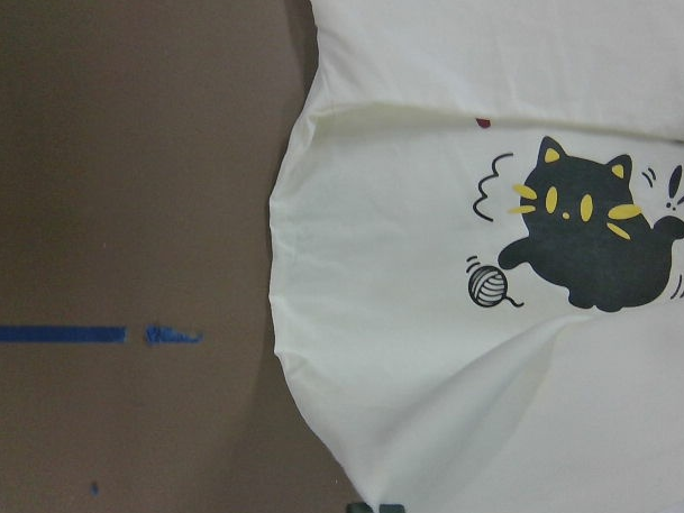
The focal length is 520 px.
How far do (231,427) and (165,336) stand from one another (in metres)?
0.075

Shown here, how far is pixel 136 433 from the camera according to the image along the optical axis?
0.337m

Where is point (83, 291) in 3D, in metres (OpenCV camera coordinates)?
(-0.163, 0.022, 0.329)

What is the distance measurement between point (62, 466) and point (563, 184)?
0.397 metres

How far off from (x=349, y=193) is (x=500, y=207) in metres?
0.114

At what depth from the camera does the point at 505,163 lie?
0.386 metres

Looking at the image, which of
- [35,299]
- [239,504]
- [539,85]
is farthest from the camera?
[539,85]

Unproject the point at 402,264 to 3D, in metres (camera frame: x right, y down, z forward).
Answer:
(0.043, 0.006, 0.371)

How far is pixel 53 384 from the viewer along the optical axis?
326 millimetres

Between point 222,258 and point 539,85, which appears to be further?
point 539,85

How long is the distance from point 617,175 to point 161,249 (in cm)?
34.2

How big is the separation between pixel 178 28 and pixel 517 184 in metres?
0.259

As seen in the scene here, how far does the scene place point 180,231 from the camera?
1.116ft

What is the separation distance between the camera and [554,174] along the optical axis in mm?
394

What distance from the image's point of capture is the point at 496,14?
37.8 cm

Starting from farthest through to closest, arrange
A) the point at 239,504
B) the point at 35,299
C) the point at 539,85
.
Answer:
1. the point at 539,85
2. the point at 239,504
3. the point at 35,299

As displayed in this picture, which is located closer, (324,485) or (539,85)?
(324,485)

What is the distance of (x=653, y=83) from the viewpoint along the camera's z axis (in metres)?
0.408

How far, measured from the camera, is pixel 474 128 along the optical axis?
1.242 feet

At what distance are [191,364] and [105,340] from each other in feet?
0.183

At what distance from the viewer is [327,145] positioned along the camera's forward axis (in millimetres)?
357

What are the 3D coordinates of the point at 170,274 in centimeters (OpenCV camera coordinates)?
(-11.2, 1.2, 33.9)

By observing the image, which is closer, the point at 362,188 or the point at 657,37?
the point at 362,188
